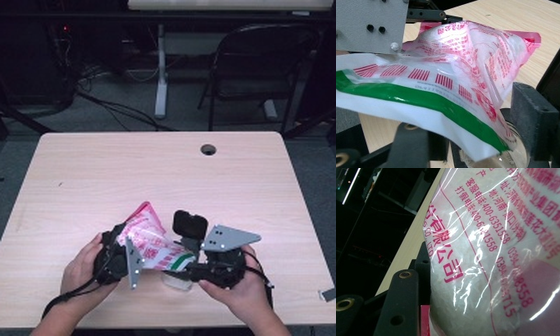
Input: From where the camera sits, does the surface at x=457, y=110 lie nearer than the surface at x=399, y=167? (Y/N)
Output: N
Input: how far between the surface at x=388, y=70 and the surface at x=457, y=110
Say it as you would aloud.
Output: five centimetres
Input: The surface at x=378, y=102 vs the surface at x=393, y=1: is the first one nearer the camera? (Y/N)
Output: Y
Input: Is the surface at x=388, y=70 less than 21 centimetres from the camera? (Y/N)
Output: Y
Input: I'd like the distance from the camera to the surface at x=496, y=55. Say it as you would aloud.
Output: sixteen centimetres
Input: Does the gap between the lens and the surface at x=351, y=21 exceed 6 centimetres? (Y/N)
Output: Y
